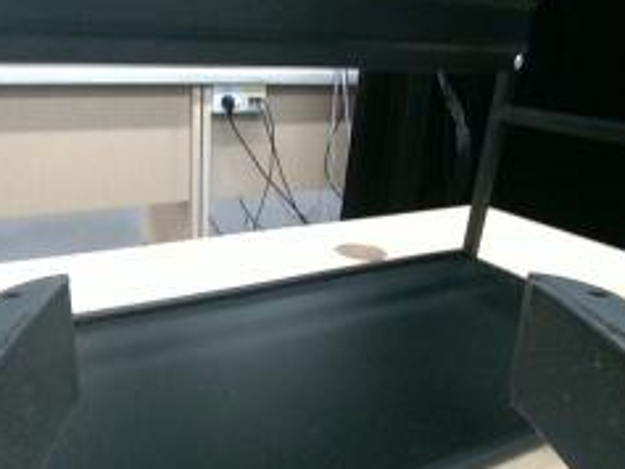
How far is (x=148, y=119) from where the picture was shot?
1.542 m

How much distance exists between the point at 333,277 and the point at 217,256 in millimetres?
120

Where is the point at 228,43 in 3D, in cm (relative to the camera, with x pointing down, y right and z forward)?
(-9.5, -4.2, 28.6)

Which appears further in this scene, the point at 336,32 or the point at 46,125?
the point at 46,125

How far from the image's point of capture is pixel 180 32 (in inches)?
10.66

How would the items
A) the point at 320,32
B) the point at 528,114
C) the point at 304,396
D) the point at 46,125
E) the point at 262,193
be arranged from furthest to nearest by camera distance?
the point at 262,193 → the point at 46,125 → the point at 528,114 → the point at 320,32 → the point at 304,396

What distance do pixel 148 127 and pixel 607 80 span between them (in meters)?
1.074

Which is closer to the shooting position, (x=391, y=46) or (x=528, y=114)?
(x=391, y=46)

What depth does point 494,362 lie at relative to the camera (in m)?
0.318

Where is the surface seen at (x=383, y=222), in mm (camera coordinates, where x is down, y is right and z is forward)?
(-12, 73, 619)

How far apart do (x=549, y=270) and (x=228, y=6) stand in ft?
1.267

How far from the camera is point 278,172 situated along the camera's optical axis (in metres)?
1.843

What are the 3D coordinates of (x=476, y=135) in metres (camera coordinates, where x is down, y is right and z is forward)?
(-0.240, 0.394, 1.464)

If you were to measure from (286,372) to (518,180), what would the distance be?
113.5 cm

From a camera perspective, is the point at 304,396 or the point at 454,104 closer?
the point at 304,396

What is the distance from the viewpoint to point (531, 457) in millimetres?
271

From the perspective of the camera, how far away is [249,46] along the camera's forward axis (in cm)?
29.2

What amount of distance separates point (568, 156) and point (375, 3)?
1.004 metres

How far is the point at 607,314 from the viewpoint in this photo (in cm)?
8.7

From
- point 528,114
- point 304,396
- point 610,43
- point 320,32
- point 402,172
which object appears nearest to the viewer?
point 304,396

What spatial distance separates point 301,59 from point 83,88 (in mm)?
1274

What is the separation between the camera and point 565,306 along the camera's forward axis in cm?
9.2

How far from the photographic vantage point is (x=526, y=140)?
1286 millimetres
